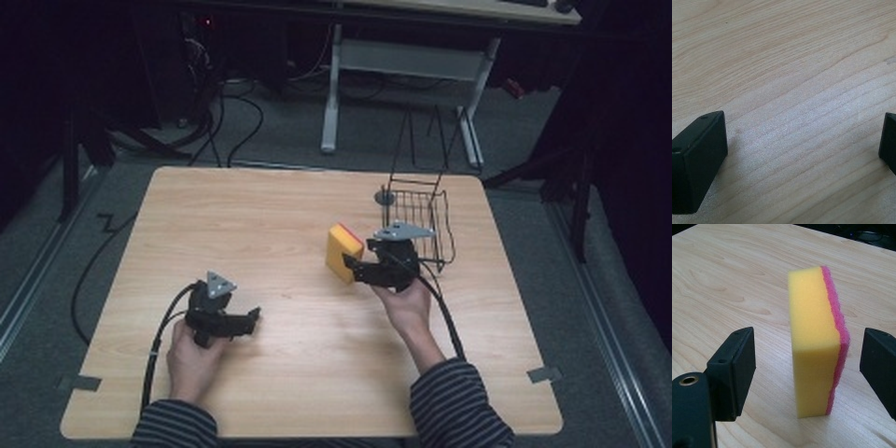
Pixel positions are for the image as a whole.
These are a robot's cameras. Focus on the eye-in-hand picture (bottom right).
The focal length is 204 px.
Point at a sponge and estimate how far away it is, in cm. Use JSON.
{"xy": [814, 340], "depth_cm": 10.2}
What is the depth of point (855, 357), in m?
0.22
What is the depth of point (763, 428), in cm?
18.0
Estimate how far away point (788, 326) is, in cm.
25.5
